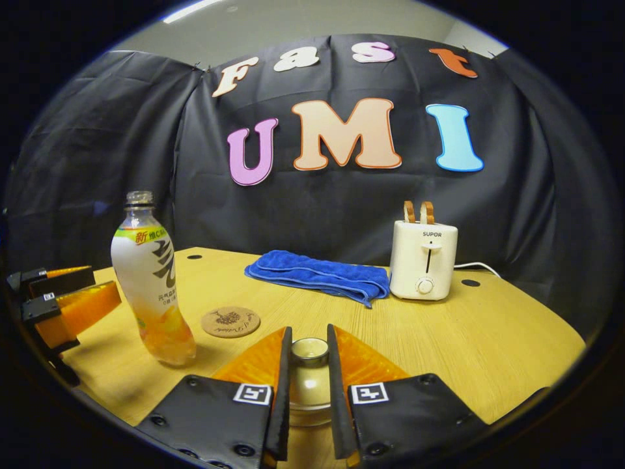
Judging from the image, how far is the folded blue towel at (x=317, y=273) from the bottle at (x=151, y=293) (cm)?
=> 35.9
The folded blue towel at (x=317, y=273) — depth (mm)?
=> 453
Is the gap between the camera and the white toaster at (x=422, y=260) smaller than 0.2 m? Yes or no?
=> no
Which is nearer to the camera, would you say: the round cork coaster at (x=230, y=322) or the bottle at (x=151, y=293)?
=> bottle
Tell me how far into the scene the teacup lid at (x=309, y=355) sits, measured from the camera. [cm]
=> 11.2
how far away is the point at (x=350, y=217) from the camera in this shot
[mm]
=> 695
